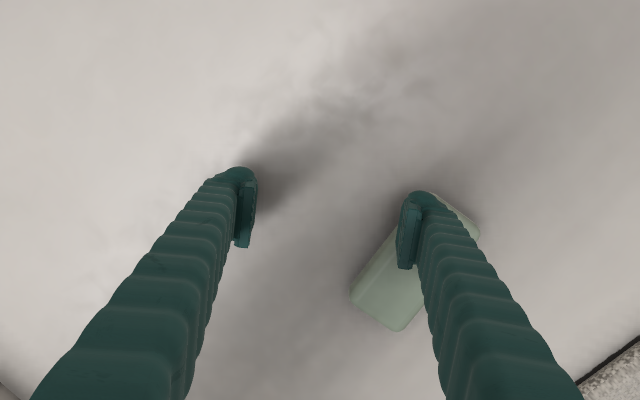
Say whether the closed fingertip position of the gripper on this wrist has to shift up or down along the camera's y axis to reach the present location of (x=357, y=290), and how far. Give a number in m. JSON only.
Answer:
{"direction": "down", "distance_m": 0.055}

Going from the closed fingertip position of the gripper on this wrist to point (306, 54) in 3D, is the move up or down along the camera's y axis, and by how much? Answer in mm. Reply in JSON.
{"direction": "up", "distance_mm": 111}

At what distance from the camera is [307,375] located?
366mm

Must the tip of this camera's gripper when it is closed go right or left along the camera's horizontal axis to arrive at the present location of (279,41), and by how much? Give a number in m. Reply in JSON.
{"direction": "left", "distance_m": 0.033}

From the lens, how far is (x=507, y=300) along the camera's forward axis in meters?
0.150

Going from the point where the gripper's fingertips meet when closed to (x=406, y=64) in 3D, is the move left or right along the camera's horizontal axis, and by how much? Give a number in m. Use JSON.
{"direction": "right", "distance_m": 0.055}

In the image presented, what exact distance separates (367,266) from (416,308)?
0.150 ft

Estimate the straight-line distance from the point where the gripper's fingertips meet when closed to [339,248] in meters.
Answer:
0.049

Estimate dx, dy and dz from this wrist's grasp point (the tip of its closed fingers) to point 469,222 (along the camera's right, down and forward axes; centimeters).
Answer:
(9.9, 0.5, 1.3)

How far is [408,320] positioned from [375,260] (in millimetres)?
50

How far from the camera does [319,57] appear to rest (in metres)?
0.315

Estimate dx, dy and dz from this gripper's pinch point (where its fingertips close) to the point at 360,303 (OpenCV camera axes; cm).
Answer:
(2.4, 6.4, 2.4)

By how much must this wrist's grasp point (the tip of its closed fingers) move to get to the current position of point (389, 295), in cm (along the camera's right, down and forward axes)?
(4.5, 5.8, 2.2)

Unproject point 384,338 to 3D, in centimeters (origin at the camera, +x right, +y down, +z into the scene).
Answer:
(5.1, 10.9, 35.8)

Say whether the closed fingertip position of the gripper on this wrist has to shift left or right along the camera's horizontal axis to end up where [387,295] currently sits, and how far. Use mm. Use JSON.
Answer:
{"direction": "right", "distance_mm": 43}

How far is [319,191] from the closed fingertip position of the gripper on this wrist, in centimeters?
3.6

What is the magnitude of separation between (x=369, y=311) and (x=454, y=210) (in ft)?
0.309

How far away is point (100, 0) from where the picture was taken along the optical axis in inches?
12.17

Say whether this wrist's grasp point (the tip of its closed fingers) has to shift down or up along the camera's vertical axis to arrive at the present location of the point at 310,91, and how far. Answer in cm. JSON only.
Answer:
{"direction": "up", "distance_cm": 8.7}

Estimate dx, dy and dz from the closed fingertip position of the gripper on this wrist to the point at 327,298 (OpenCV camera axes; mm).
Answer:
(1, 66, 49)
